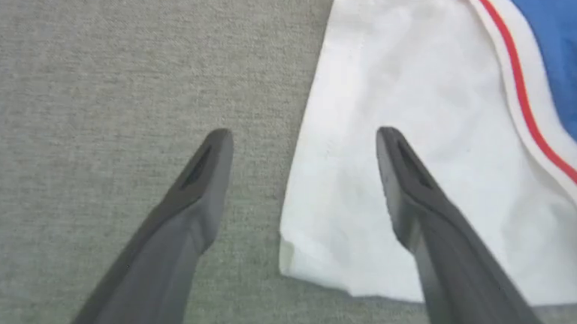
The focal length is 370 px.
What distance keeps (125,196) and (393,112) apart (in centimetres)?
10.6

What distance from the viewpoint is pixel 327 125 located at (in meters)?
0.143

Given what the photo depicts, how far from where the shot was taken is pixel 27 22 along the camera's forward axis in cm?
14.5

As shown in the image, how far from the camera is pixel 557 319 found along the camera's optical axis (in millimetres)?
140

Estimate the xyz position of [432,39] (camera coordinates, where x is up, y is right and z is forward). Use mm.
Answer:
(54, 63, 153)

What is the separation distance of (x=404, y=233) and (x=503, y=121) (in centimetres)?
9.7

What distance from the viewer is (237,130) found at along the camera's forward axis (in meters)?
0.141

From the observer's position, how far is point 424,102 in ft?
0.491

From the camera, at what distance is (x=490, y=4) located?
6.01 inches

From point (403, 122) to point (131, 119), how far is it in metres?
0.106

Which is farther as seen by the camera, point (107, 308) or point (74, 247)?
point (74, 247)

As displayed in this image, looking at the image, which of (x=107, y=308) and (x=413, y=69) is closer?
(x=107, y=308)

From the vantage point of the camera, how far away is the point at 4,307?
0.378 feet

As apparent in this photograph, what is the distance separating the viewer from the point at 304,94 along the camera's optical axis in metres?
0.150

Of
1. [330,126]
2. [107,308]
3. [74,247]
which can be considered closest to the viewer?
[107,308]

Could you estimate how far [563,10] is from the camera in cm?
15.7

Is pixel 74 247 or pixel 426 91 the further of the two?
pixel 426 91

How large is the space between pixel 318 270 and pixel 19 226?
0.100m

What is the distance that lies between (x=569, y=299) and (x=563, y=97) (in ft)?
0.263

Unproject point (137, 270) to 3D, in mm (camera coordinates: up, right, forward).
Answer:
(-20, -28, 70)

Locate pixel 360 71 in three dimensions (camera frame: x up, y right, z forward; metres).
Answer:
(0.039, 0.031, 0.152)

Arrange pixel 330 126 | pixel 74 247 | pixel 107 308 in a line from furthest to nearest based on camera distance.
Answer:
pixel 330 126 → pixel 74 247 → pixel 107 308

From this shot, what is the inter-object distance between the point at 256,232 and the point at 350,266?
35 millimetres
